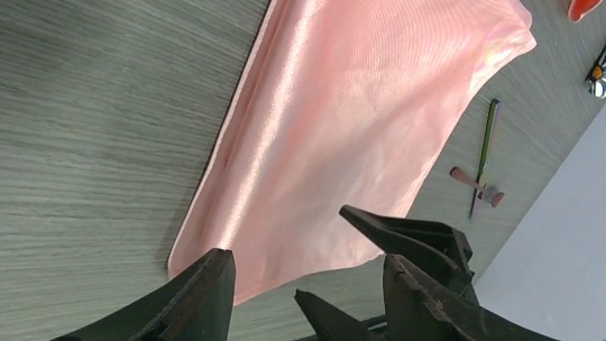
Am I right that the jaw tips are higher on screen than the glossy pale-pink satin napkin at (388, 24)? no
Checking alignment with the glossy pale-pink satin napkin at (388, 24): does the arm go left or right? right
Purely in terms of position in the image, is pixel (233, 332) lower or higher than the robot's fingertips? lower
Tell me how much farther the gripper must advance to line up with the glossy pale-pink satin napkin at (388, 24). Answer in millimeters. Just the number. 161
